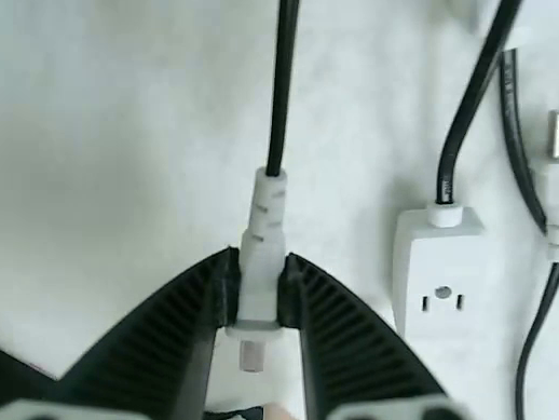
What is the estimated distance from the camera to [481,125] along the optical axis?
169 mm

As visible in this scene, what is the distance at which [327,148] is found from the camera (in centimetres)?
17.3

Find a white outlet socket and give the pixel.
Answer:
(439, 273)

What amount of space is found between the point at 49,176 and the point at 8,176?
15 mm

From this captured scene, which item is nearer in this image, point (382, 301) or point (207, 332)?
point (207, 332)

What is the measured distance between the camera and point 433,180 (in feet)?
0.58

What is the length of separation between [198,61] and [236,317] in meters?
0.08

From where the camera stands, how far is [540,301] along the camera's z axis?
19.5 centimetres

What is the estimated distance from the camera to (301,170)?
0.18 m

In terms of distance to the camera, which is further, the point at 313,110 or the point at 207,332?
the point at 313,110

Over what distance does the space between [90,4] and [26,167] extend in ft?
0.21

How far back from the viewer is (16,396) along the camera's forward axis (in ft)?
0.71

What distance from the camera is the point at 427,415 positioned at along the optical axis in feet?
0.26

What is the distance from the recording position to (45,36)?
0.15 meters

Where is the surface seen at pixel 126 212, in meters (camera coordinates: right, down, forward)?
(-0.058, 0.001, 0.184)

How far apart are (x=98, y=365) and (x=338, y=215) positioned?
113 millimetres

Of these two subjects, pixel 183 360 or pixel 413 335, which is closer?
pixel 183 360

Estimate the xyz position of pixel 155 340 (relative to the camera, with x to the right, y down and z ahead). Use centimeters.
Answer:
(-2.5, 2.6, 9.8)

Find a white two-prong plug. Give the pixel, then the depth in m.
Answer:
(262, 231), 0.126 m
